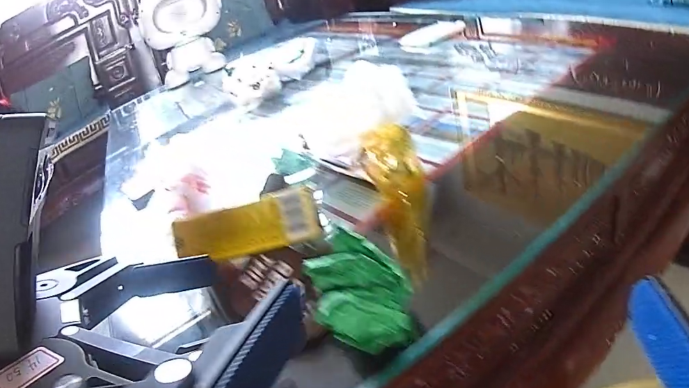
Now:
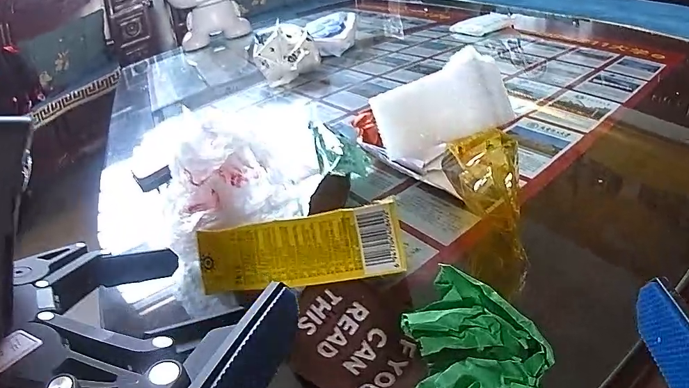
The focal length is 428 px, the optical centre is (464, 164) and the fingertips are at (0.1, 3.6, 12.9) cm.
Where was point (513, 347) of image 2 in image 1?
[383, 282]
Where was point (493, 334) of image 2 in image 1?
[370, 274]
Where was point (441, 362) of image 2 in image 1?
[330, 294]
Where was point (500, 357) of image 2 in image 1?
[375, 290]
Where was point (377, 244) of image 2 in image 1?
[295, 218]
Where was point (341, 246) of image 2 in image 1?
[272, 223]
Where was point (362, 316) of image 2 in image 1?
[288, 272]
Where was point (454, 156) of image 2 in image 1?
[365, 149]
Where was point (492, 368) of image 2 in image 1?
[366, 297]
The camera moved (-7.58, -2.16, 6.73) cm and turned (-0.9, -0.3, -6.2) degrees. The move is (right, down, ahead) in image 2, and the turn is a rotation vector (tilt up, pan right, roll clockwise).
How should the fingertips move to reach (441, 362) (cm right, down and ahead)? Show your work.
Same point in image 1: (330, 294)
Lens distortion: too large to triangulate
Depth: about 17.4 cm
Right of the camera: about -1.0 cm
Down from the camera: about 8.7 cm
From the fingertips = (right, down, depth) - fingertips = (-1.0, 8.7, 17.4) - (0.1, 3.6, 12.9) = (-1.1, 5.1, 4.5) cm
If I closed now, would that point be between the fingertips? no
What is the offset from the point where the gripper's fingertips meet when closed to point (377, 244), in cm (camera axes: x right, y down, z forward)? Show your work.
Same point in image 1: (295, 218)
Lens distortion: too large to triangulate
Depth: about 22.2 cm
Right of the camera: about -4.6 cm
Down from the camera: about 4.3 cm
From the fingertips = (right, down, depth) - fingertips = (-4.6, 4.3, 22.2) - (0.1, 3.6, 12.9) = (-4.7, 0.7, 9.3) cm
If I closed now, would that point be between the fingertips? no
